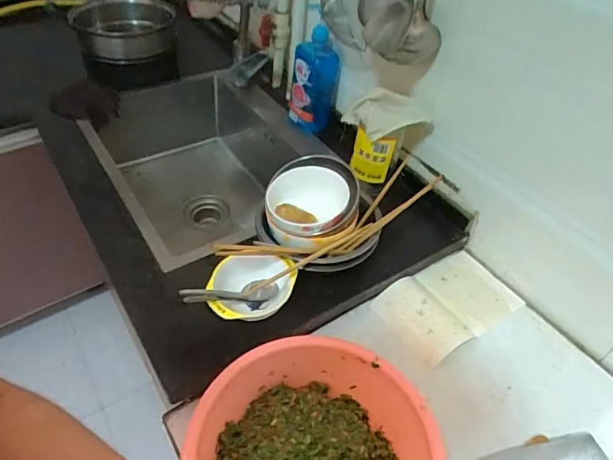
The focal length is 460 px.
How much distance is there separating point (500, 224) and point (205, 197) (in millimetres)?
668

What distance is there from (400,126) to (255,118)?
511 mm

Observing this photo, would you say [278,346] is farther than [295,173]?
No

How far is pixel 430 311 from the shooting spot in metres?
0.756

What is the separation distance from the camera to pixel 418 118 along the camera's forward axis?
0.795 metres

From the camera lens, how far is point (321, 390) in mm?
630

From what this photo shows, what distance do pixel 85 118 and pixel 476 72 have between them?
81.5cm

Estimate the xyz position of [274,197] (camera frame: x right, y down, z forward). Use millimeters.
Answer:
(-56, -57, 801)

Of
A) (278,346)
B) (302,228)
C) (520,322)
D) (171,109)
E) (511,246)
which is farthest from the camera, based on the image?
(171,109)

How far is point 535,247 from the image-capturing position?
0.823 metres

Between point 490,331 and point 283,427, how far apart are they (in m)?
0.379

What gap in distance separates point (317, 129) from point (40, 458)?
0.867 m

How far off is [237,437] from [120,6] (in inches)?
46.68

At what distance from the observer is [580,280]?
76.2 cm

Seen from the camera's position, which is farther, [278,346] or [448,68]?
[448,68]

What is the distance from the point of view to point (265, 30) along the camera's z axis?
3.367ft

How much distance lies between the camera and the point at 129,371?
1406 mm

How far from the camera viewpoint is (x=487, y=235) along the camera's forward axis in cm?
87.3

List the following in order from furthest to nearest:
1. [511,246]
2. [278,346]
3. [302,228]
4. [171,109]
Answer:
[171,109]
[511,246]
[302,228]
[278,346]

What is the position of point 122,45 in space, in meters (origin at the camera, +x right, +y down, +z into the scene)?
(-0.456, -0.456, 1.139)

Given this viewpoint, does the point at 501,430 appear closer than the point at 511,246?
Yes

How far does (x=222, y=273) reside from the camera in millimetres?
712

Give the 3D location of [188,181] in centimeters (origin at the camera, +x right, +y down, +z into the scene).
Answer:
(-32.4, -13.3, 126.5)
